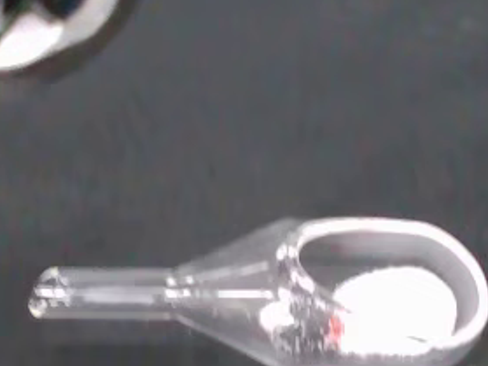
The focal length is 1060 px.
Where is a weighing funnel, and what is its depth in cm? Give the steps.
Position in the image: (306, 295)
Opposite edges: (259, 228), (259, 363)
Size in pixels = 363 − 228 = 135 px
True size ≈ 3.2 cm
Distance = focal length × true size / size in pixels = 1060 × 3.2 / 135 = 25.1 cm
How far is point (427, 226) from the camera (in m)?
0.252
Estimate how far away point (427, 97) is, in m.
0.302
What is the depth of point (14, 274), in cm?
27.4
